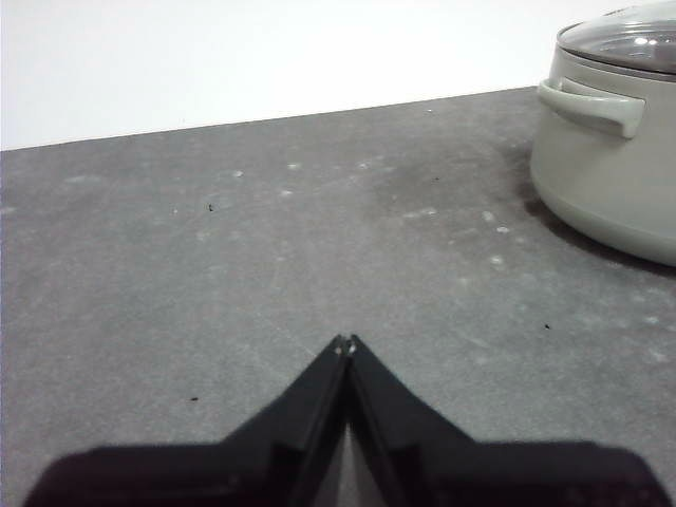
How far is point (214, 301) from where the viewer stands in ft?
1.13

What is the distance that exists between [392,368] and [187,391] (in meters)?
0.12

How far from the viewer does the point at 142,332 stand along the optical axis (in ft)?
1.05

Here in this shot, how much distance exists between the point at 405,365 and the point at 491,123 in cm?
45.6

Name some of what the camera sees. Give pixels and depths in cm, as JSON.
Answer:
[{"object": "bare grey table", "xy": [263, 263], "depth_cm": 38.3}, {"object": "pot", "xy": [619, 158], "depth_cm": 31.5}]

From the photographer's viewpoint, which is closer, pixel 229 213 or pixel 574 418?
pixel 574 418

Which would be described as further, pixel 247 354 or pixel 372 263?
pixel 372 263

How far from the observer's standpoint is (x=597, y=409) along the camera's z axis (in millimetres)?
251

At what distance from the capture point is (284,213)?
1.488 feet

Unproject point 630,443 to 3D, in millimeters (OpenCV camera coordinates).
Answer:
(137, 91, 233)

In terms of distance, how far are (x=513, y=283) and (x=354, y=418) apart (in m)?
0.26

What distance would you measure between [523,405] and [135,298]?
27.0 centimetres

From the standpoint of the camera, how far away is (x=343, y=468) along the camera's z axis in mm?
233

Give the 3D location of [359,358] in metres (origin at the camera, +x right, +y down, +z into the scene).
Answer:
(0.003, 0.025, 0.114)

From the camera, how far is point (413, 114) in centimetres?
68.9

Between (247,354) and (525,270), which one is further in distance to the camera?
(525,270)

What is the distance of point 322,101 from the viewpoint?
2.386 ft

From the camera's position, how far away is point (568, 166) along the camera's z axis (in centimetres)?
35.3
